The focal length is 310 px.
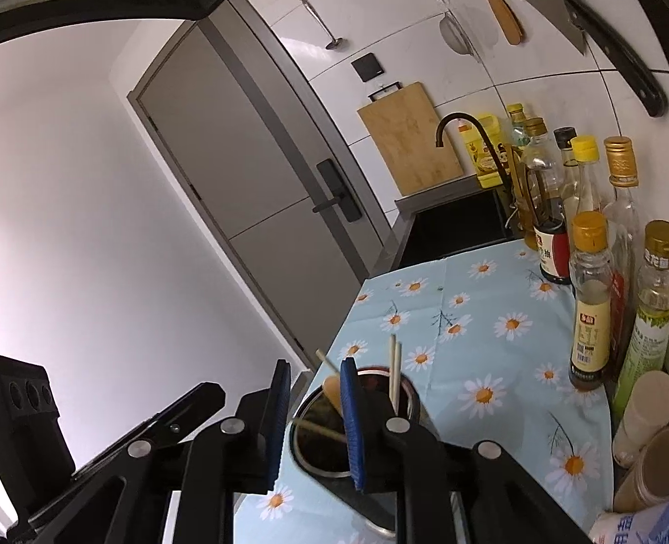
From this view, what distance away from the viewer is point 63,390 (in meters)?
0.81

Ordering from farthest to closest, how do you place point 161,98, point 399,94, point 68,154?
point 161,98 > point 68,154 > point 399,94

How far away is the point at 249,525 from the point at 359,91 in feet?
3.95

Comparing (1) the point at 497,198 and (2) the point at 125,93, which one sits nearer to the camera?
(1) the point at 497,198

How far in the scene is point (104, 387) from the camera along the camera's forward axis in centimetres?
97.4

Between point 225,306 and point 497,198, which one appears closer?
point 497,198

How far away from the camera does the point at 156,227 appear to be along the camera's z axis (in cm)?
138.2

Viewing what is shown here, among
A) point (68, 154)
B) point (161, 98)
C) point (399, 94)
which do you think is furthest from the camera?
point (161, 98)

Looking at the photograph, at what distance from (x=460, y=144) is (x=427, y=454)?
1064 mm

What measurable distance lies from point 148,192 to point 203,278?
1.885 feet

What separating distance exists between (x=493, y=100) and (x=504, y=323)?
805 mm

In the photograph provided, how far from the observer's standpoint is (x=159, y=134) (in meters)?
1.35

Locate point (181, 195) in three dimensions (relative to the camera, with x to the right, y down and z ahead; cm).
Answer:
(-84.7, -44.6, 151.9)

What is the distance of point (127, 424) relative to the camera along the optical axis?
100.6 cm

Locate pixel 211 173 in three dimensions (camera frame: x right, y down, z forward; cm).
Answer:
(-60.8, -50.7, 139.2)

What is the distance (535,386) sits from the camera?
29.2cm

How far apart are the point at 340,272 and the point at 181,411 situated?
4.354 feet

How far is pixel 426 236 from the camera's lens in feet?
2.79

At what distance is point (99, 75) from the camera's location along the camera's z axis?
44.14 inches

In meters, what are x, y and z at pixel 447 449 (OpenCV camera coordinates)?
(0.034, 0.050, 0.072)

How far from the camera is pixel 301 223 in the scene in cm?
138.9

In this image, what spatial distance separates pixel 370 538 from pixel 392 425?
0.28 m

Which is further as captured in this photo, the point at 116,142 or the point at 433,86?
the point at 116,142
